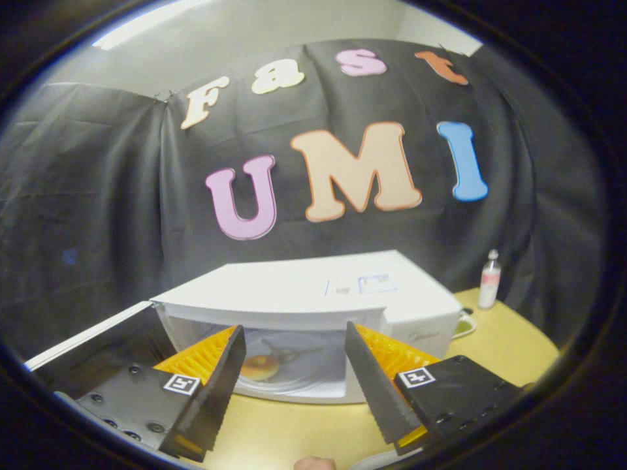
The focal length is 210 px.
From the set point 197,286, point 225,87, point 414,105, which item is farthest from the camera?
point 225,87

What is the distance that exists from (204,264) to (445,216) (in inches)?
34.94

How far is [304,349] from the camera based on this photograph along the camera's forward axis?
15.44 inches

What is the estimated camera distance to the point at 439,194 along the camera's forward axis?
566 mm

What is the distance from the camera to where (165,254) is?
30.48 inches

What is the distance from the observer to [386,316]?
19.5 cm

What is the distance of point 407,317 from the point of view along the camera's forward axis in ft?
0.59

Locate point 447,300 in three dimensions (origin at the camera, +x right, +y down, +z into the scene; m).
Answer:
(0.153, 0.081, 0.190)

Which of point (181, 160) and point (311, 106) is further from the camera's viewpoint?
point (181, 160)

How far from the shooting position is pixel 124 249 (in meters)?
0.59

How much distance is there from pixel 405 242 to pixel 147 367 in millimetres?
663

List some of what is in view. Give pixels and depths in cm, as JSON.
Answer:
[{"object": "microwave", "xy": [329, 294], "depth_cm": 26.8}, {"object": "food", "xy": [257, 367], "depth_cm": 31.1}]

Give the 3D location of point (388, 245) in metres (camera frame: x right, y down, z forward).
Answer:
(0.232, 0.034, 0.618)

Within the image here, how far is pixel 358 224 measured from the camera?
624 millimetres

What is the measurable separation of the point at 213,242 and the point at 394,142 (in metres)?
0.74

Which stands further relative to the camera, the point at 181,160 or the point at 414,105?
the point at 181,160

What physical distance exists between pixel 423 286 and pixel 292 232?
1.562 ft

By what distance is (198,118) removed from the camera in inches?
25.62
